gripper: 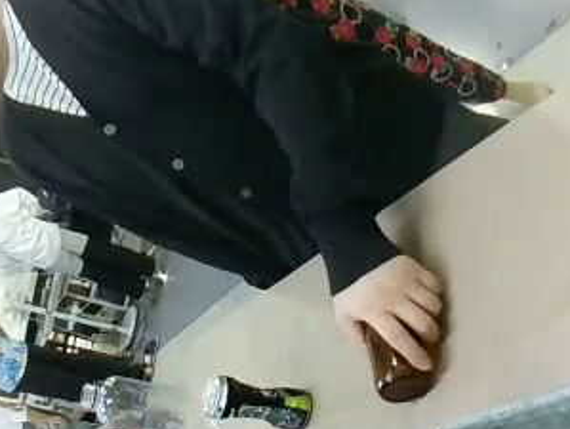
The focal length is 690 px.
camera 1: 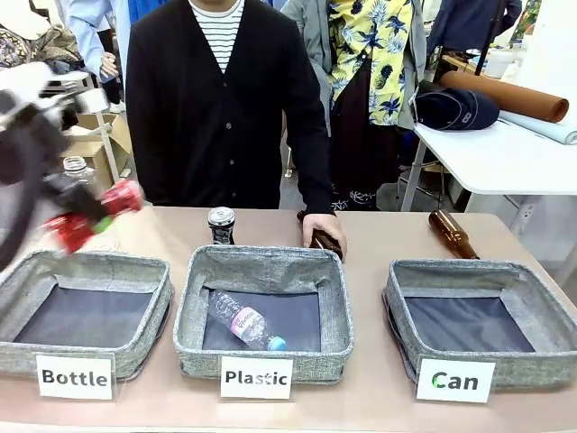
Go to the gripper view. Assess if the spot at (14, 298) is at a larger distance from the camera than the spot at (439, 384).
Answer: yes
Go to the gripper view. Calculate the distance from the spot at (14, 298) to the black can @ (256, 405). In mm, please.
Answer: 3773 millimetres
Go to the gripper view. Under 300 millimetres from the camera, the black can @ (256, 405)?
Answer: no
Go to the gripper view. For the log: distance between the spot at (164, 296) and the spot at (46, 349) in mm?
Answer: 821 millimetres
